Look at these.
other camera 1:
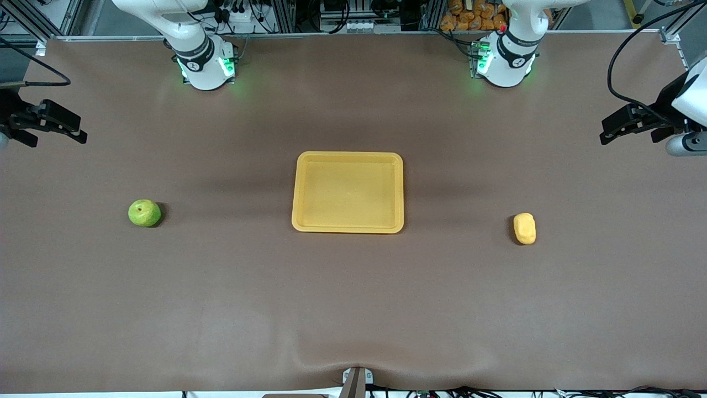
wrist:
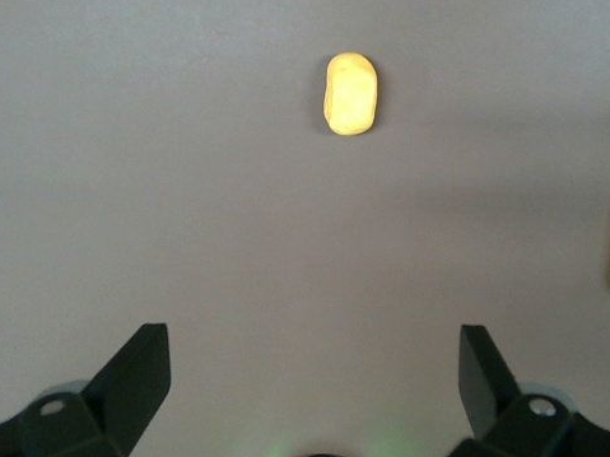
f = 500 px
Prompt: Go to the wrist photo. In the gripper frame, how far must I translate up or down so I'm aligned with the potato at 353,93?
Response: Up by 0.113 m

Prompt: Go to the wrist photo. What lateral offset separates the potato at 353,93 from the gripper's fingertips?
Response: Right by 0.017 m

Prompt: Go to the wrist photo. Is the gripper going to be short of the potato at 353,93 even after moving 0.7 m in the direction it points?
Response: Nope

